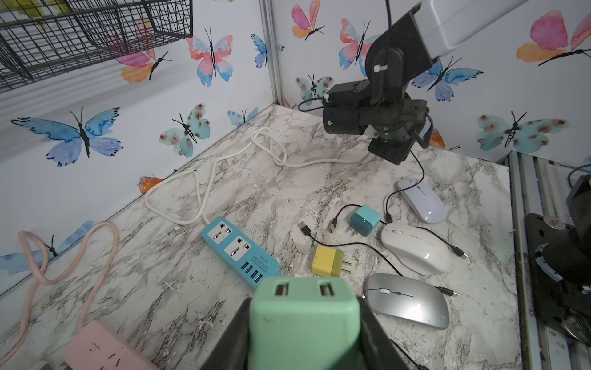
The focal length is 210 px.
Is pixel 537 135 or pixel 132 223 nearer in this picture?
pixel 132 223

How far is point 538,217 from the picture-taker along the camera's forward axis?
388 mm

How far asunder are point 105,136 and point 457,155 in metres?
0.814

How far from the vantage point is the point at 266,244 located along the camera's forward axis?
38.5cm

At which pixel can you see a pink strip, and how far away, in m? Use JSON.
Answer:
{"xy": [102, 352], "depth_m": 0.261}

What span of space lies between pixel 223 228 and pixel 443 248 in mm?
376

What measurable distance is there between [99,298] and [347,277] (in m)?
0.400

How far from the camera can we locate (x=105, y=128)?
41.6 centimetres

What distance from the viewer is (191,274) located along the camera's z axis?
353mm

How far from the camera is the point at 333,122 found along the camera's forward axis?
0.310 metres

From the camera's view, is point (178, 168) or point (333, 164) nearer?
point (333, 164)

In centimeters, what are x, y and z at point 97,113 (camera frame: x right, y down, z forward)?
(-38.8, -13.6, 40.0)

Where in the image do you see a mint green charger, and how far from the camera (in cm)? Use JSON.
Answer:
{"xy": [303, 320], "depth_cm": 7.1}

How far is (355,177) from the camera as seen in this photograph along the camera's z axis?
496mm

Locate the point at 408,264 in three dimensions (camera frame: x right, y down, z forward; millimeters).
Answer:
(184, 119, 348)

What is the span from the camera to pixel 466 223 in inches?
15.79

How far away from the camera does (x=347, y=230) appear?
40.0cm

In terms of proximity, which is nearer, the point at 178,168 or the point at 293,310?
the point at 293,310

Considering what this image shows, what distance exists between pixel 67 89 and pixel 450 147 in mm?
884
